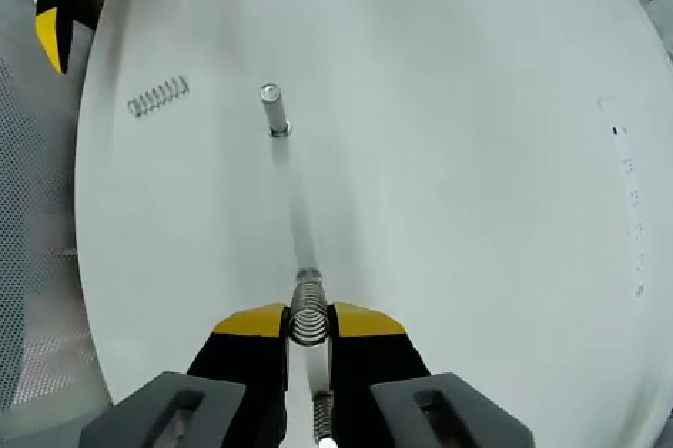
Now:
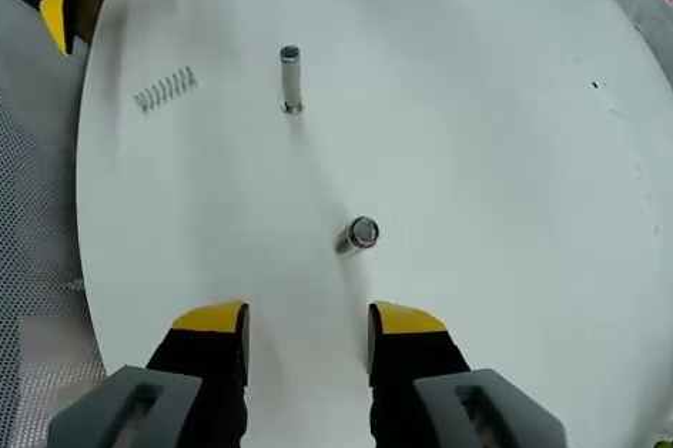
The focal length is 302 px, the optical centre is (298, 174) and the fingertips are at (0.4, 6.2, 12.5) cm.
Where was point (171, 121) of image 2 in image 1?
[163, 129]
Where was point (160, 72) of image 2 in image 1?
[155, 78]
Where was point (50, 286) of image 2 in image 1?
[48, 257]
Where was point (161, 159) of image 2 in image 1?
[151, 169]
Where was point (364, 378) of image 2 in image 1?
[325, 382]
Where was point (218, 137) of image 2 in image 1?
[205, 154]
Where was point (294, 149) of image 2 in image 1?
[277, 171]
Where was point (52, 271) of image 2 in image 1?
[49, 244]
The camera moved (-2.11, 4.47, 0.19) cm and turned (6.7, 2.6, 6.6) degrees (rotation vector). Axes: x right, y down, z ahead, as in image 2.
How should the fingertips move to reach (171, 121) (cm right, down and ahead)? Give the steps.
Same point in image 1: (163, 129)
Lens distortion: small
Without the rotation = (163, 129) rotated by (-6.7, -2.6, -6.6) degrees = (145, 181)
Parallax in y = 181 - 121 = 60 px
Pixels from centre = 181 - 174 = 7 px
Depth = (focal length * move down - pixels from centre * move ahead) / parallax = (302 * 4.47 - 7 * 0.19) / 60 = (1349.94 - 1.33) / 60 = 1348.61 / 60 = 22.5 cm
Right of the camera ~ -10.2 cm
Down from the camera ~ -4.3 cm
From the fingertips = (right, down, depth) - fingertips = (-10.2, -4.3, 22.5) - (0.4, 6.2, 12.5) = (-10.6, -10.5, 10.0) cm
Is that point where the fingertips would close? no
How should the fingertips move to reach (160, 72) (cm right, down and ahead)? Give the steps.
Same point in image 1: (155, 78)
Lens distortion: large, but it has little effect on this depth
Without the rotation = (155, 78) rotated by (-6.7, -2.6, -6.6) degrees = (134, 131)
Parallax in y = 131 - 72 = 59 px
Pixels from centre = 131 - 174 = -43 px
Depth = (focal length * move down - pixels from centre * move ahead) / parallax = (302 * 4.47 - (-43) * 0.19) / 59 = (1349.94 - (-8.17)) / 59 = 1358.11 / 59 = 23.0 cm
Right of the camera ~ -11.8 cm
Down from the camera ~ -8.8 cm
From the fingertips = (right, down, depth) - fingertips = (-11.8, -8.8, 23.0) - (0.4, 6.2, 12.5) = (-12.2, -15.0, 10.5) cm
Is that point where the fingertips would close? no
